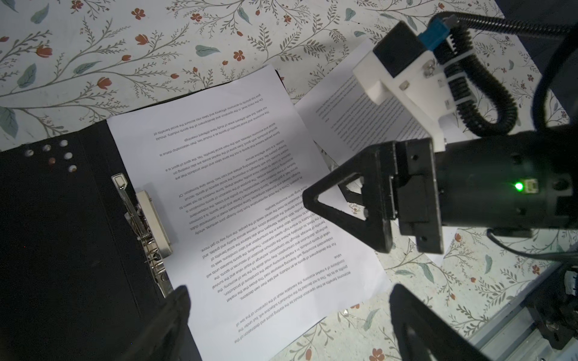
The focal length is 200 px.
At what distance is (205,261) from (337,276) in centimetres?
15.9

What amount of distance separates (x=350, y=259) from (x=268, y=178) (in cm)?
14.4

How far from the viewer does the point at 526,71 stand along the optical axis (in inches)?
16.66

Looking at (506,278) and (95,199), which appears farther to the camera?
(506,278)

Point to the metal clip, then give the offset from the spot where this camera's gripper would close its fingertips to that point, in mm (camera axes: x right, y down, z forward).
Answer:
(140,219), offset (-157, -13, 122)

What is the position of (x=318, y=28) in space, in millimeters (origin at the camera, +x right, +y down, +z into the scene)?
(49, -238, 337)

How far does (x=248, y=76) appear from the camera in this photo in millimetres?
289

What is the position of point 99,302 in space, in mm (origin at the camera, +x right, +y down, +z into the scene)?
(-188, 113, 200)

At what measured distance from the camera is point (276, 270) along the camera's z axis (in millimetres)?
239

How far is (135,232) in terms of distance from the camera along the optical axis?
21.2cm

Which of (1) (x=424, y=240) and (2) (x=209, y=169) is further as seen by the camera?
(2) (x=209, y=169)

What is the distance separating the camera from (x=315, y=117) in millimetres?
298

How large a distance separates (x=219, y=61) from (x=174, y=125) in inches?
4.41

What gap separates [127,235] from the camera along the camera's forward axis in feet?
0.714

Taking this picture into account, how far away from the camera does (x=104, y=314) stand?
19.9 centimetres

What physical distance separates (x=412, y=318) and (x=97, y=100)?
0.353 meters

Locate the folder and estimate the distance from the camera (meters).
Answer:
(62, 234), 0.206 meters

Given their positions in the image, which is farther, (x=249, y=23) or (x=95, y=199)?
(x=249, y=23)

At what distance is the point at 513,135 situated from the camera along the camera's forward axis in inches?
4.98
